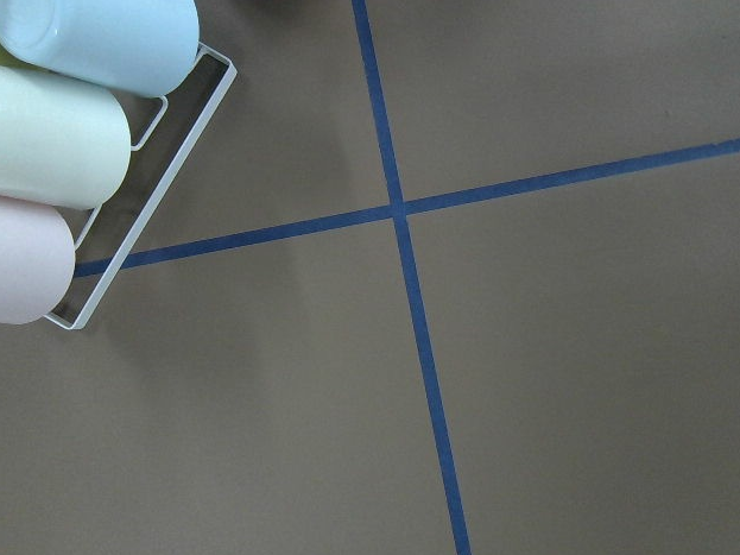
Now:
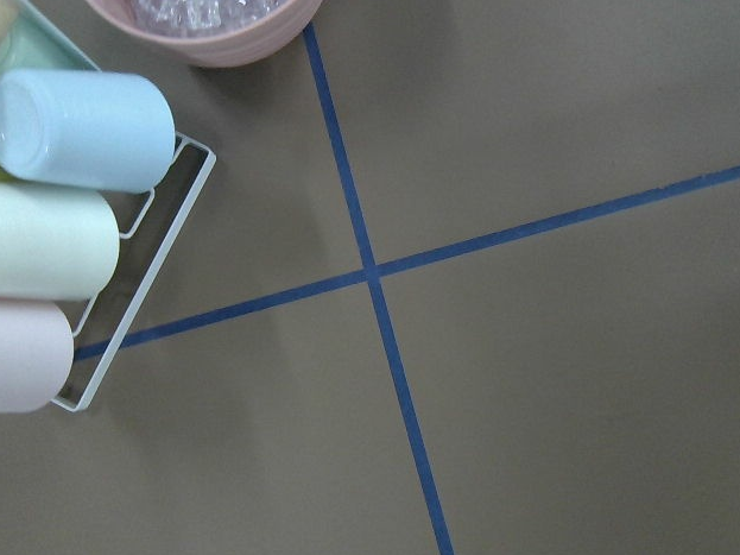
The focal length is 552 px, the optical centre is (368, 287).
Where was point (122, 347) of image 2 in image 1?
[124, 267]
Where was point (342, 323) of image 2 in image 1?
[362, 261]
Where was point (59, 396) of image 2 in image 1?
[54, 313]
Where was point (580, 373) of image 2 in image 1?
[608, 333]
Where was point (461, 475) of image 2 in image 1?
[474, 429]
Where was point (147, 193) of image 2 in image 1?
[160, 101]
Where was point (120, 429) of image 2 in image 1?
[118, 354]
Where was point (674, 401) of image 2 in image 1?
[703, 369]
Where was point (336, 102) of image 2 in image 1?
[373, 20]
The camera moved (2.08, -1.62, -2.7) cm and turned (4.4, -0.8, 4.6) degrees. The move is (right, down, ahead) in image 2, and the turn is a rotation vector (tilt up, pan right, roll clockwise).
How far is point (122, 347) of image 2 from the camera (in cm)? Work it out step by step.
In image 1: (124, 267)
Lens distortion: small
With the camera's turn undone = (124, 267) rotated by (-4.4, 0.8, -4.6) degrees = (134, 329)
Parallax in y = 329 - 347 = -18 px
Pixels from centre = 329 - 287 = 42 px
Depth = (focal length * move down - pixels from centre * move ahead) / parallax = (552 * (-1.62) - 42 * (-2.7)) / (-18) = (-894.24 - (-113.4)) / (-18) = -780.84 / (-18) = 43.4 cm
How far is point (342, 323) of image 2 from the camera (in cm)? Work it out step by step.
In image 1: (362, 261)
Lens distortion: small
With the camera's turn undone = (362, 261) rotated by (-4.4, 0.8, -4.6) degrees = (369, 304)
Parallax in x = 369 - 342 = 27 px
Pixels from centre = 369 - 368 = 1 px
Depth = (focal length * move right - pixels from centre * move ahead) / parallax = (552 * 2.08 - 1 * (-2.7)) / 27 = (1148.16 - (-2.7)) / 27 = 1150.86 / 27 = 42.6 cm
